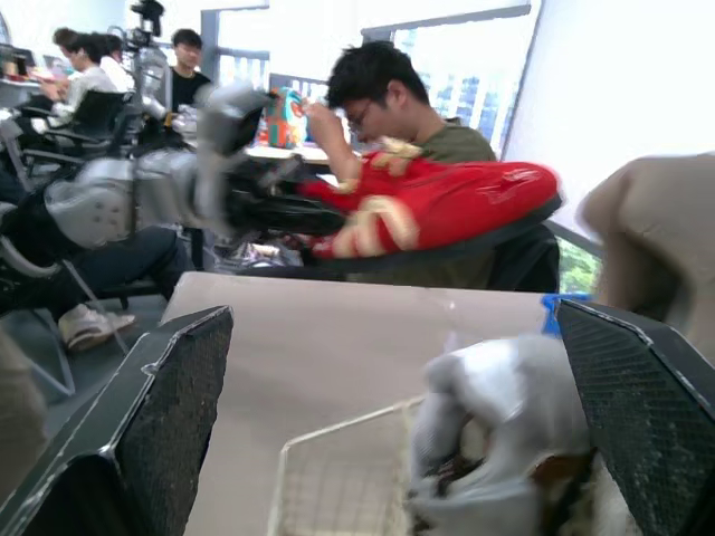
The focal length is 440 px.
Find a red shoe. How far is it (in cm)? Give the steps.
Location: (440, 211)
Opposite edges: (348, 216), (557, 183)
Size in pixels = sqrt((557 - 348)^2 + (216 - 183)^2) = 212 px
Actual size ≈ 13.6 cm
Depth = focal length * actual size / size in pixels = 440 * 13.6 / 212 = 28.2 cm
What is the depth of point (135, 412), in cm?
6.0
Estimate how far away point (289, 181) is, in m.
0.344
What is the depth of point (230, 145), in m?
0.327
